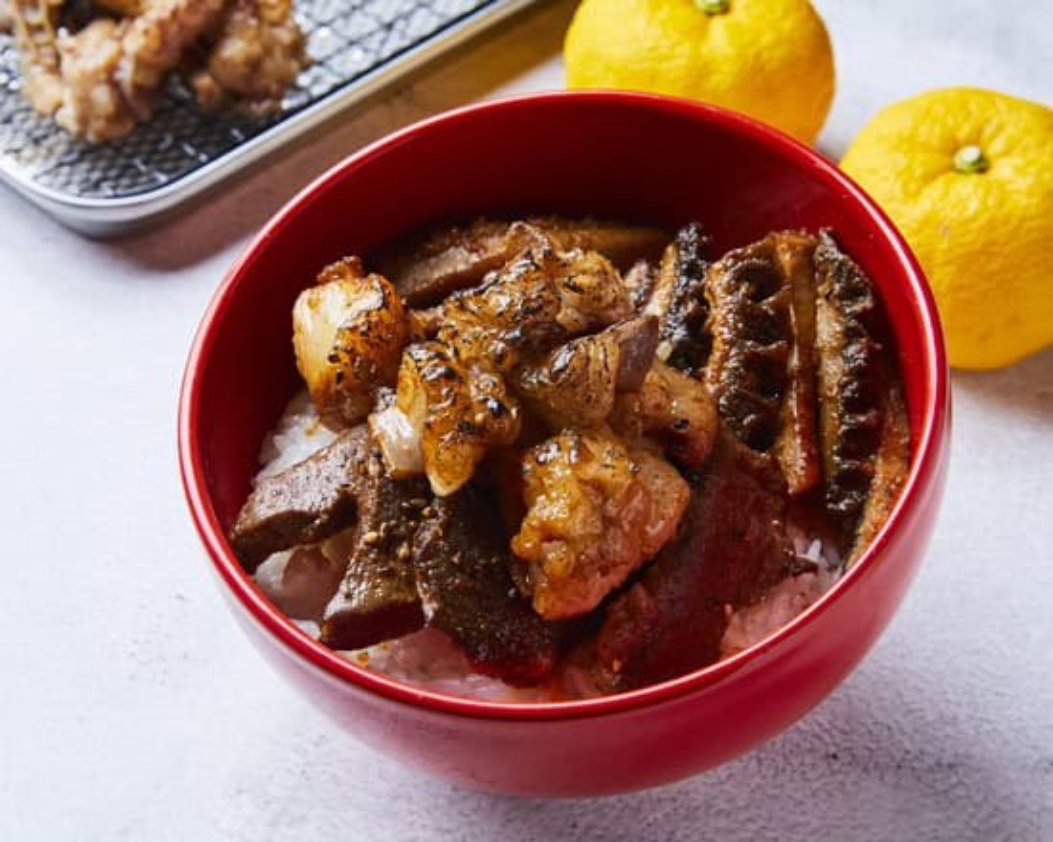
[request] Check whether the distance from the camera to the grilled beef slice @ <695, 578> exceeds 600 mm.
[reply] no
[request] Depth of the charred meat piece @ <854, 393> from the viewer? Use a full sentence.
[reply] The estimated depth of the charred meat piece @ <854, 393> from the camera is 403 mm.
[request] Tell me the distance from the viewpoint to the bowl rim @ <584, 705>. Tell me briefly.
[reply] The bowl rim @ <584, 705> sits 349 mm from the camera.
[request] Depth estimate for pixel <1019, 557>, please. Tell me briefly.
[reply] The scene depth at pixel <1019, 557> is 454 mm.
[request] the depth at pixel <267, 312>? Use a full sentence.
[reply] From the viewpoint of this photo, pixel <267, 312> is 424 mm away.
